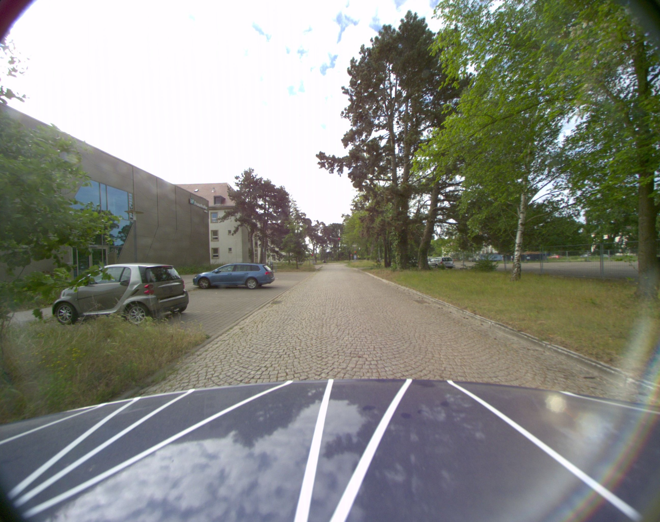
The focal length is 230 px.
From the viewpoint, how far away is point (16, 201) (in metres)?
2.64

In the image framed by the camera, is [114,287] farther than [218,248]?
No

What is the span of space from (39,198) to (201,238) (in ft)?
103

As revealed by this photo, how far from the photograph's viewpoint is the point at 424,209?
2618 cm

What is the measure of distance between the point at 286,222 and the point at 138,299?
3633 cm

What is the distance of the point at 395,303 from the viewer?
881cm

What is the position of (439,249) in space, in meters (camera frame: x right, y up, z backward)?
(28.89, 3.85, -61.93)

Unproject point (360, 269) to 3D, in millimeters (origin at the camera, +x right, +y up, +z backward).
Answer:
(4326, -893, -34530)

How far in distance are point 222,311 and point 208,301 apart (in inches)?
88.0

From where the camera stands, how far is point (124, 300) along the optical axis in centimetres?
571

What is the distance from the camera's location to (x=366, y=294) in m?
10.9

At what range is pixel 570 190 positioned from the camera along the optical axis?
263 inches

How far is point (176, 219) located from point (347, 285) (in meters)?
22.7

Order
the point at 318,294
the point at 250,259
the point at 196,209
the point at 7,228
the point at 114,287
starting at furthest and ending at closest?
the point at 250,259 > the point at 196,209 > the point at 318,294 > the point at 114,287 > the point at 7,228

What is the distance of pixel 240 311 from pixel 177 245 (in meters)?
23.0

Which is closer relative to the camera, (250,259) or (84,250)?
(84,250)

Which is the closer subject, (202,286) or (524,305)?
(524,305)

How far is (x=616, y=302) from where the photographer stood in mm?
6186

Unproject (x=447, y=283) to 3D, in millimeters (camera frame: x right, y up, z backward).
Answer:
(5666, -967, -11360)

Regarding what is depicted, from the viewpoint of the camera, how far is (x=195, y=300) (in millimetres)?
10135

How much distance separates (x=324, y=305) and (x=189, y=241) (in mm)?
26552

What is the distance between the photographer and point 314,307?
323 inches

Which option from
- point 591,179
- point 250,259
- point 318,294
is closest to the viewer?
point 591,179
